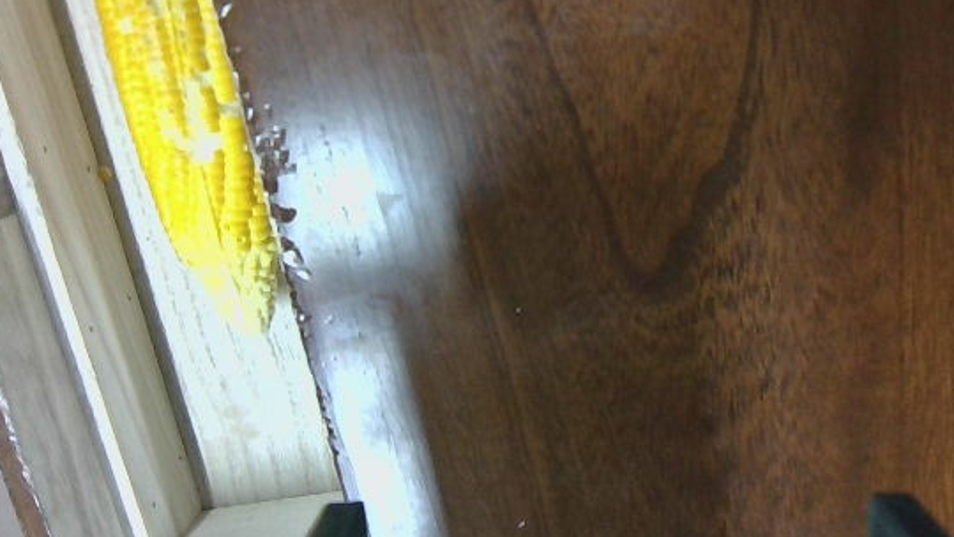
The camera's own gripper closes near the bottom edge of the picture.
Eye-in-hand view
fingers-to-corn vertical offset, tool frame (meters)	up: 0.103
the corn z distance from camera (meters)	0.249
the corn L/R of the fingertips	left
